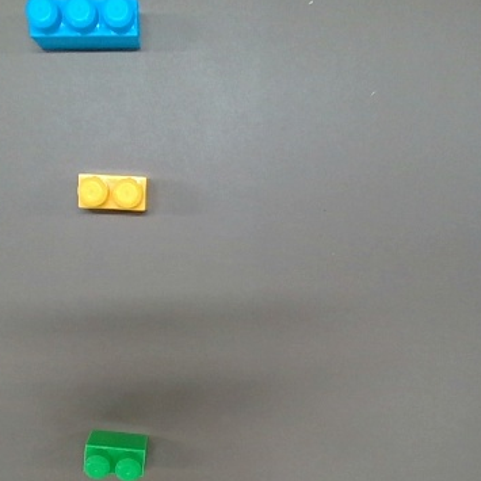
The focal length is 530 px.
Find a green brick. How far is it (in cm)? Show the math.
Pixel: (118, 454)
Edges: (84, 453), (145, 459)
Size in the image = √((145 - 84)² + (459 - 453)²) = 61 px
Actual size ≈ 6.2 cm
Depth = focal length · actual size / size in the image = 530 · 6.2 / 61 = 53.9 cm
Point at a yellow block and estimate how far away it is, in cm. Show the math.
Pixel: (100, 190)
Edges: (77, 190), (145, 194)
Size in the image = √((145 - 77)² + (194 - 190)²) = 68 px
Actual size ≈ 6.1 cm
Depth = focal length · actual size / size in the image = 530 · 6.1 / 68 = 47.5 cm
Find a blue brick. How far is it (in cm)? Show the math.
Pixel: (80, 23)
Edges: (29, 21), (138, 21)
Size in the image = 138 - 29 = 109 px
Actual size ≈ 9.2 cm
Depth = focal length · actual size / size in the image = 530 · 9.2 / 109 = 44.7 cm
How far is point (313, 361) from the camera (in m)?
0.563
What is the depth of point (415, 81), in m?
0.502
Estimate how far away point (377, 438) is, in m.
0.583
